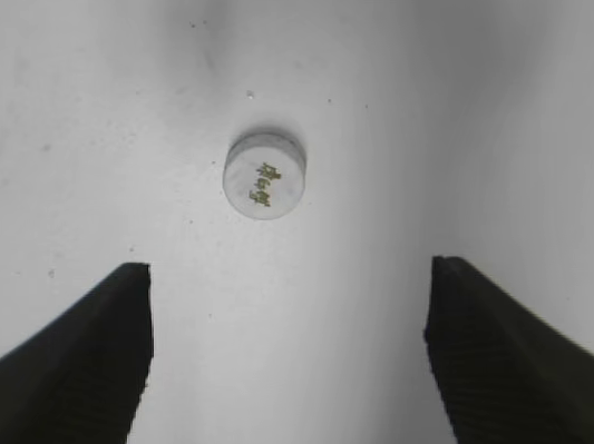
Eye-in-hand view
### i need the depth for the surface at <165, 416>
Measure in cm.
25.0

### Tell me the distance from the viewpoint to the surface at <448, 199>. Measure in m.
0.204

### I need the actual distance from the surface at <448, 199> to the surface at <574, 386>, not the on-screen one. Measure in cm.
13.5

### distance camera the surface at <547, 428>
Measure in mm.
72

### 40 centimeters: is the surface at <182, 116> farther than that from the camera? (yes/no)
No

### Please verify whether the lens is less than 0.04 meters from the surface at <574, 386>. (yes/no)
No

